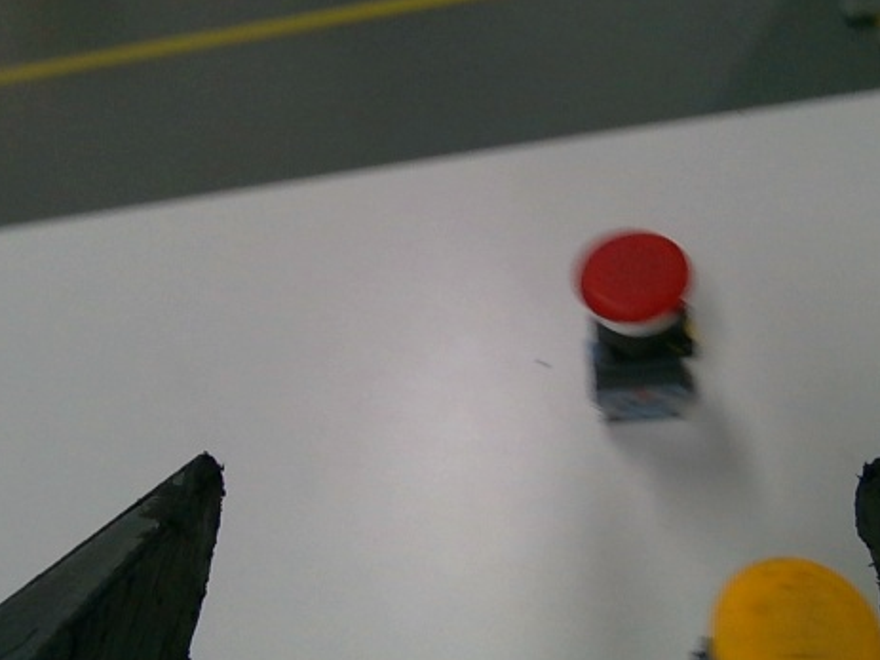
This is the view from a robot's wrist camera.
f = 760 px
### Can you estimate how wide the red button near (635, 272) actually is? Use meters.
About 0.039 m.

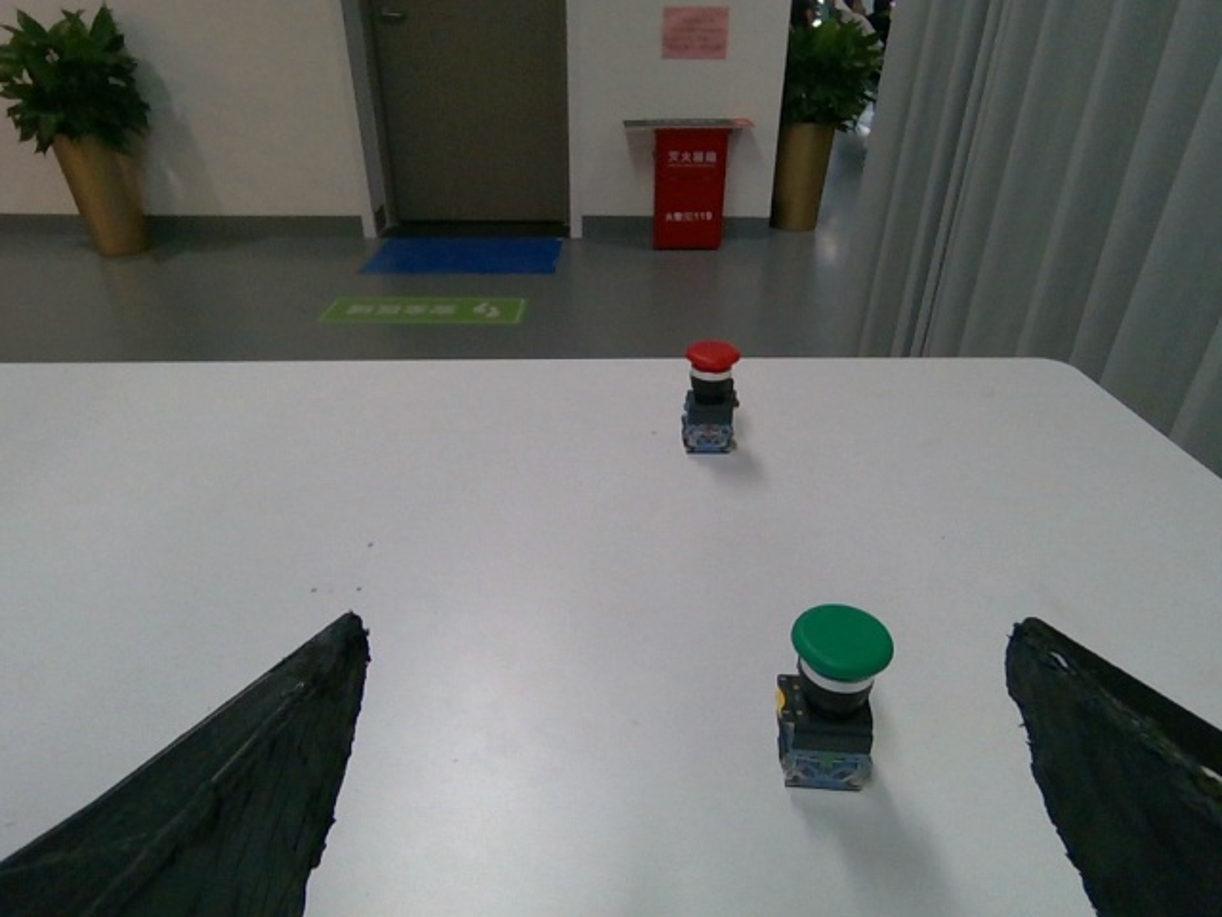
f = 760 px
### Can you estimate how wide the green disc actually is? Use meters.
About 0.035 m.

